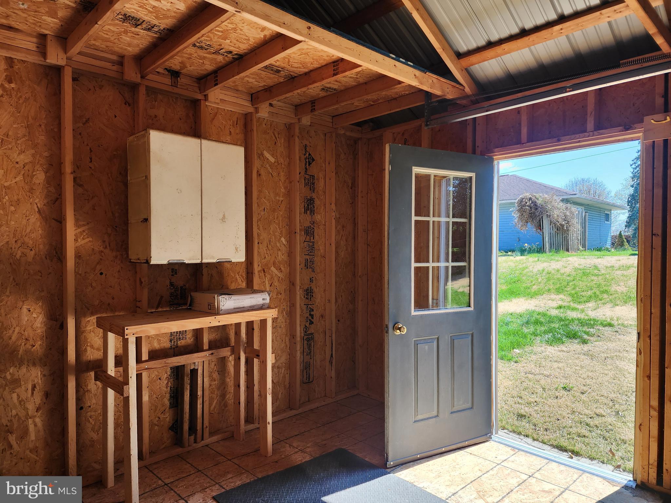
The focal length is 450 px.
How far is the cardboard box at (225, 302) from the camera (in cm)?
293.7
